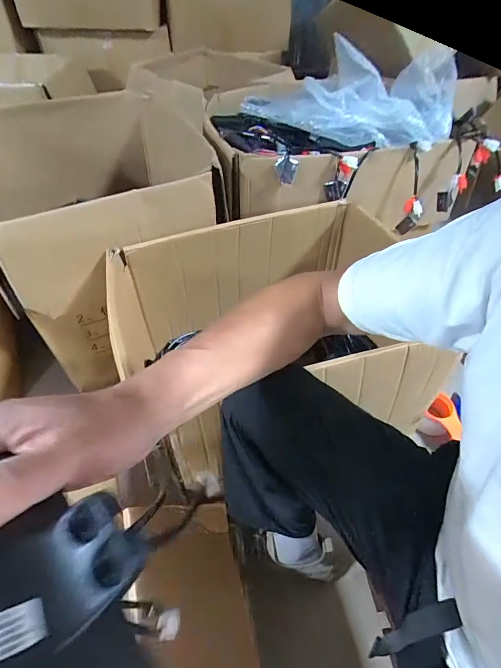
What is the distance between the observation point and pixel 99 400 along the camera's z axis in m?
0.232

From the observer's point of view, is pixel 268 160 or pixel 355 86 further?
pixel 355 86

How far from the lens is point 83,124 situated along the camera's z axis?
1081mm

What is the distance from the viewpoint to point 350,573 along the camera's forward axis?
0.745 m

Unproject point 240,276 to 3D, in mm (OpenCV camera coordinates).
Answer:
(-24, -132, 873)

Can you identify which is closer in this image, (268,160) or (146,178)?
(268,160)

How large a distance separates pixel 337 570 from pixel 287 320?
0.601m

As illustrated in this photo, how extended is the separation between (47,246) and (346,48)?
2.790 ft

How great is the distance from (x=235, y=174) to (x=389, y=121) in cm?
38.7

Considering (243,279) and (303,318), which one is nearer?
(303,318)

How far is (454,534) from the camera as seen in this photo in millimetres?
402

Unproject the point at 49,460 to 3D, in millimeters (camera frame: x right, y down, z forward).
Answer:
(-99, 62, 186)

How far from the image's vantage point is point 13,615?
0.149 metres

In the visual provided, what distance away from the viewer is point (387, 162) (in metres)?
0.888

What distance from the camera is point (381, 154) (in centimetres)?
87.5

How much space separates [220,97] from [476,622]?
122.3cm

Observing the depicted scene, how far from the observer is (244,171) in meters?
0.850

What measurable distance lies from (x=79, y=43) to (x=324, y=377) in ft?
5.943

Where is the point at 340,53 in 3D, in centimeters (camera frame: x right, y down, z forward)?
(22.3, -69.5, 93.9)

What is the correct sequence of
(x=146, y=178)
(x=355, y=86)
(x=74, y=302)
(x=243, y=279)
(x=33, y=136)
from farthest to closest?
(x=146, y=178), (x=33, y=136), (x=355, y=86), (x=243, y=279), (x=74, y=302)

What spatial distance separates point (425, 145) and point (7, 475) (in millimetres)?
1015

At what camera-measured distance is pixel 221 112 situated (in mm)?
1018

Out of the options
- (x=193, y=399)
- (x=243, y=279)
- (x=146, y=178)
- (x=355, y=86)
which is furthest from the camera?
(x=146, y=178)
